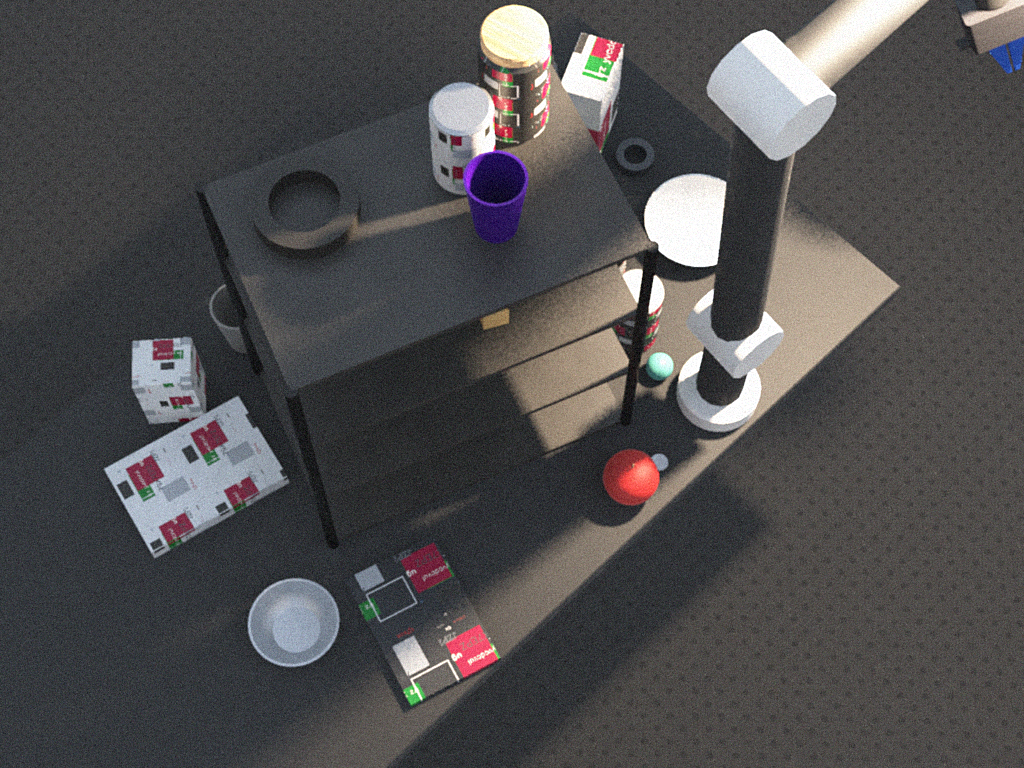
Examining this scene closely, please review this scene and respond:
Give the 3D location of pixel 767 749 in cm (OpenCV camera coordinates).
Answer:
(42.6, 60.9, 284.0)

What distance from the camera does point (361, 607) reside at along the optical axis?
2103 mm

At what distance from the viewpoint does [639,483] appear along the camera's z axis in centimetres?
212.0

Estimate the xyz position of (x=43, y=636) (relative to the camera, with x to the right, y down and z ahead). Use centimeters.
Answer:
(-57.6, 31.1, 209.8)

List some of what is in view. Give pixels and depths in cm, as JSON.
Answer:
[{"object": "book", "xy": [422, 620], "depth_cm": 209.6}]

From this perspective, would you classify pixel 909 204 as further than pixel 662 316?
Yes

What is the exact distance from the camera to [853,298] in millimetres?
2296

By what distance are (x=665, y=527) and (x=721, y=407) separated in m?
0.843

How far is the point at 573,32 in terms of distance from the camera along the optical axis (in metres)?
2.478

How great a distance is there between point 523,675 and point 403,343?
1267 millimetres

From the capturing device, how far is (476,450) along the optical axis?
2194mm

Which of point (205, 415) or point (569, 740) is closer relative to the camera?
point (205, 415)

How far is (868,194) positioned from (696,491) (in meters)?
0.711

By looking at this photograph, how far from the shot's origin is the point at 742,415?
2188mm

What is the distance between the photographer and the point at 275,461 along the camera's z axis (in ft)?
7.125

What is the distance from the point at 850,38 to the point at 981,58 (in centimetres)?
195.1

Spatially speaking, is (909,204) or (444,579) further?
(909,204)

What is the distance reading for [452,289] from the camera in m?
1.778
